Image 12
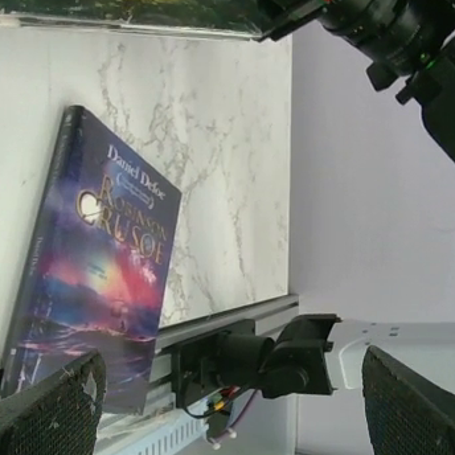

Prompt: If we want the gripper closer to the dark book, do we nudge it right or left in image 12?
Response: left

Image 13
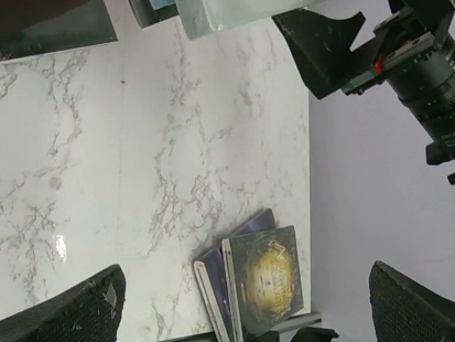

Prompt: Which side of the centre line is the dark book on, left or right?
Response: left

